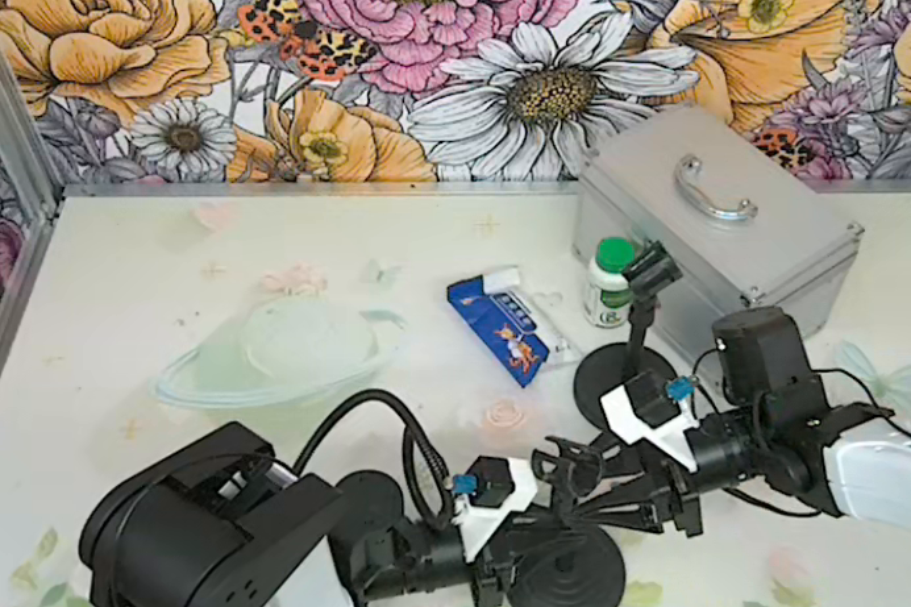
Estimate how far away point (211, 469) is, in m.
0.589
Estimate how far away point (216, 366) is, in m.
1.080
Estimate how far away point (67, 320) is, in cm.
111.5
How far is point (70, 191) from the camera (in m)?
1.266
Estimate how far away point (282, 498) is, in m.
0.582
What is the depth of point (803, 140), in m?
1.228
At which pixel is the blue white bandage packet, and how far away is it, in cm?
(495, 303), 107.9 cm
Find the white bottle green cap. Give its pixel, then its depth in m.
(606, 302), 1.072 m
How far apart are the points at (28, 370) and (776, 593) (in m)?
0.806
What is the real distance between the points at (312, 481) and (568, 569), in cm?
37.0
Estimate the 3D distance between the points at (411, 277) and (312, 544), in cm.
57.2
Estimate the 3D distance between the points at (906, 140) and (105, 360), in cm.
97.4
